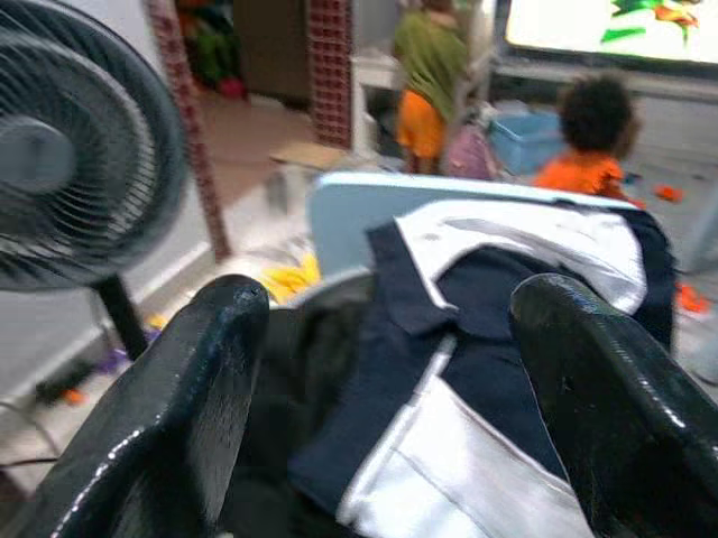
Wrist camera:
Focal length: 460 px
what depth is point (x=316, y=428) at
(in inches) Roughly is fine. ~12 inches
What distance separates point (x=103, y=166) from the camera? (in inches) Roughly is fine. ~18 inches
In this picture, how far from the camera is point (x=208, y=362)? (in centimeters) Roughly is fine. ~7 centimeters
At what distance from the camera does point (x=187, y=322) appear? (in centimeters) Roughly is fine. ~7 centimeters
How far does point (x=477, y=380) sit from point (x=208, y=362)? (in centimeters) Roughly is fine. ~24 centimeters
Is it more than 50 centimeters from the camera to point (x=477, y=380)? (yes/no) No
